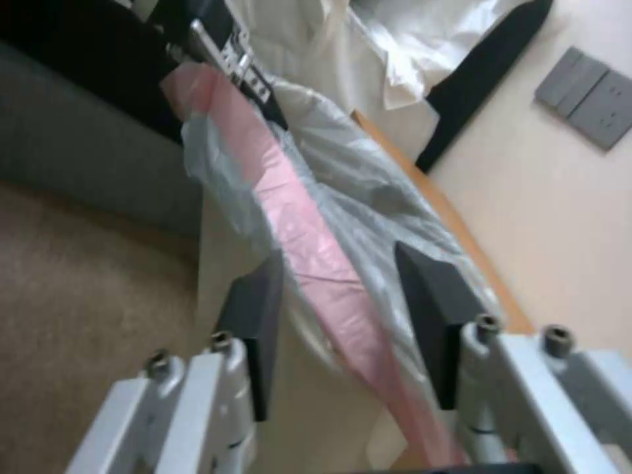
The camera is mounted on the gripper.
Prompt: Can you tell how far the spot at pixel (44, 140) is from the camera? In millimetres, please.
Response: Depth: 551mm.

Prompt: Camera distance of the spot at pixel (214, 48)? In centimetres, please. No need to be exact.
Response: The spot at pixel (214, 48) sits about 24cm away.

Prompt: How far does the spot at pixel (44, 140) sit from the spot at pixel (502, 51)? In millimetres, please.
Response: 918mm or so.

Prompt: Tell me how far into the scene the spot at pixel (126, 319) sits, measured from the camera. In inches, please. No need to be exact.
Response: About 22in.

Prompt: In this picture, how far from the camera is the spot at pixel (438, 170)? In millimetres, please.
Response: It's 813mm away.

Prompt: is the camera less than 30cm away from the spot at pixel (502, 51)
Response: no

